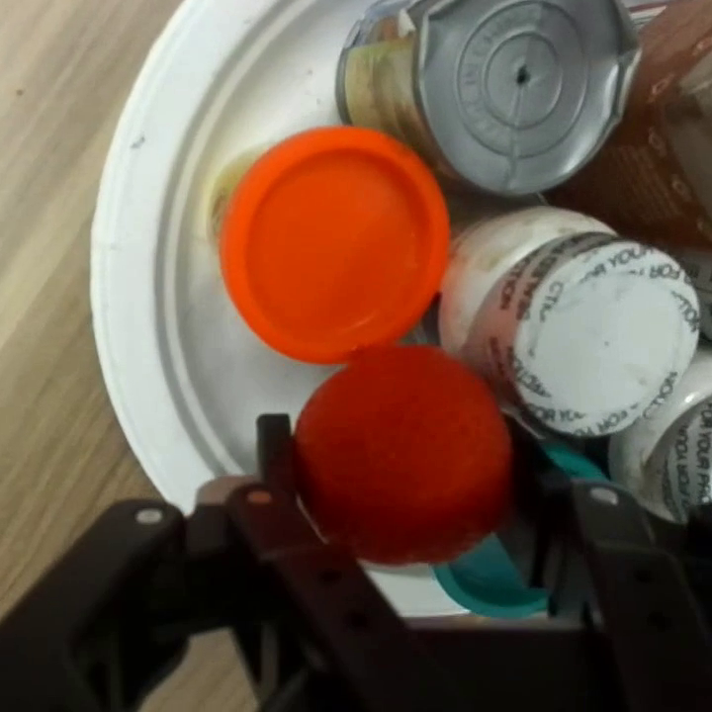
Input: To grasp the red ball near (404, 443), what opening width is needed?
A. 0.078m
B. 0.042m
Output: B
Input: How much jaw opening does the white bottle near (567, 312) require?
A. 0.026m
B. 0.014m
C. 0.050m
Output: C
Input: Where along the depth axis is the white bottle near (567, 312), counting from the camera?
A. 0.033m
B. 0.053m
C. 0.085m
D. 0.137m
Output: D
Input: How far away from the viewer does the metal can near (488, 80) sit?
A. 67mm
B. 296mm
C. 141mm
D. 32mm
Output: C
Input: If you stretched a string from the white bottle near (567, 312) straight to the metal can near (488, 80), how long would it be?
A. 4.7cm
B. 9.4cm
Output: A
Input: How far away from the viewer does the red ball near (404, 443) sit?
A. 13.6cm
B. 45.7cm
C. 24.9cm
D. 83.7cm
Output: A
